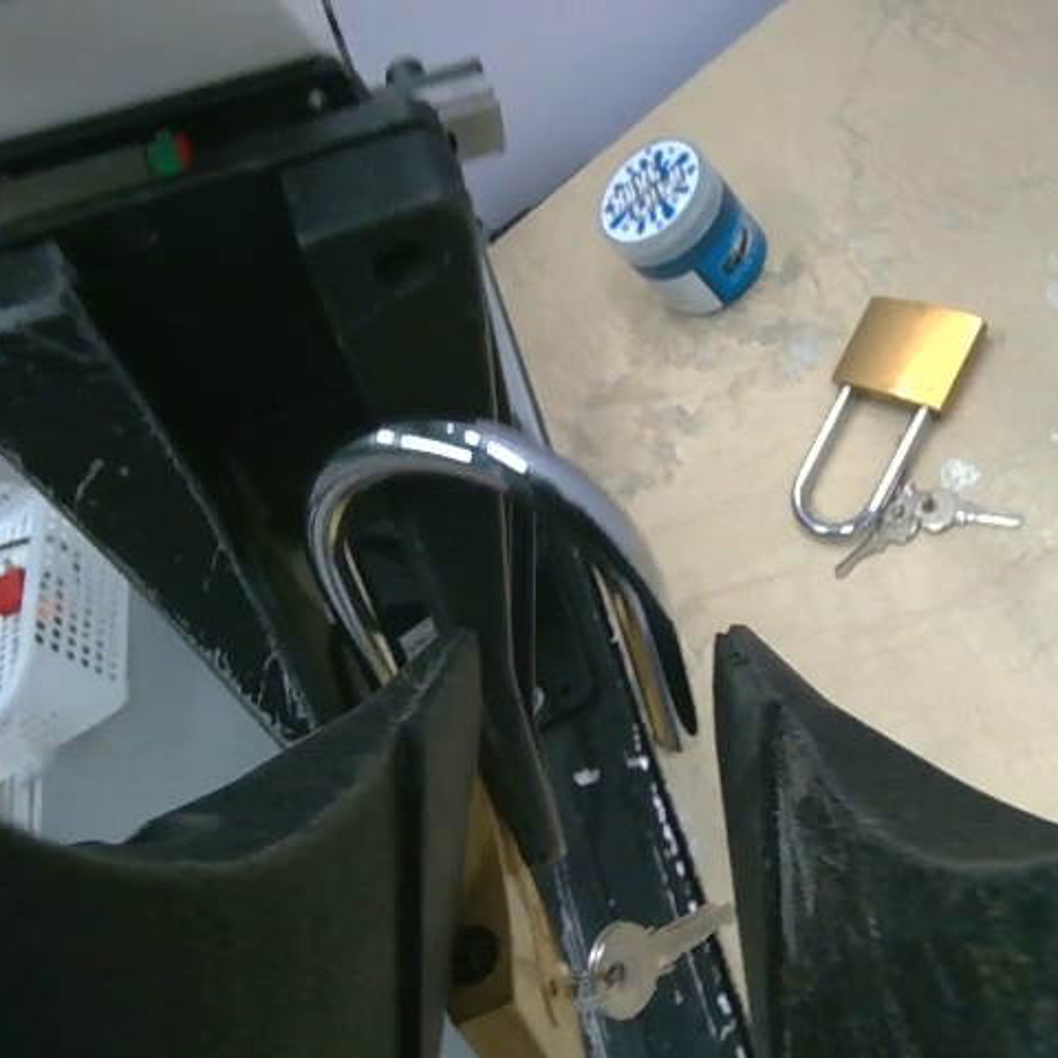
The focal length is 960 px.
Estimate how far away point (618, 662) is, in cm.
47.9
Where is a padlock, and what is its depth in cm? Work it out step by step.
Pixel: (915, 340)
Opposite edges: (816, 535), (931, 304)
Size in the image = sqrt((931 - 816)^2 + (535 - 304)^2) = 258 px
True size ≈ 11.6 cm
Depth = focal length * true size / size in the image = 960 * 11.6 / 258 = 43.2 cm
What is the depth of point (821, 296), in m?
0.486
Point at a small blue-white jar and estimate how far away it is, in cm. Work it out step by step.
Pixel: (682, 230)
Opposite edges: (623, 164), (744, 290)
Size in the image = sqrt((744 - 623)^2 + (290 - 164)^2) = 175 px
True size ≈ 8.9 cm
Depth = focal length * true size / size in the image = 960 * 8.9 / 175 = 48.8 cm
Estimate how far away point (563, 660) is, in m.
0.492
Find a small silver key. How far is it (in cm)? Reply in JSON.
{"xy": [638, 953], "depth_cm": 17.2}
